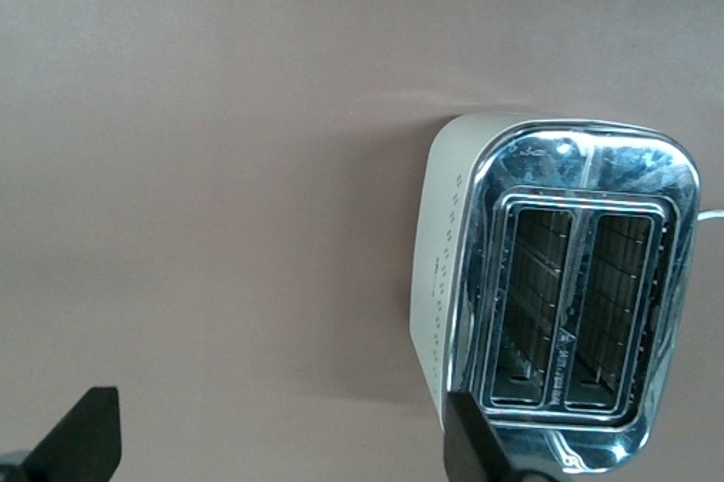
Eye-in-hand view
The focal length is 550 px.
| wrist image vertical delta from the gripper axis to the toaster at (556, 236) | 14 mm up |
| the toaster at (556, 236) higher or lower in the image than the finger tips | higher |
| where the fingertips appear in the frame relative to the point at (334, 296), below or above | below |
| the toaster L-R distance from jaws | 167 mm right |
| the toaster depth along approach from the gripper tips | 203 mm |
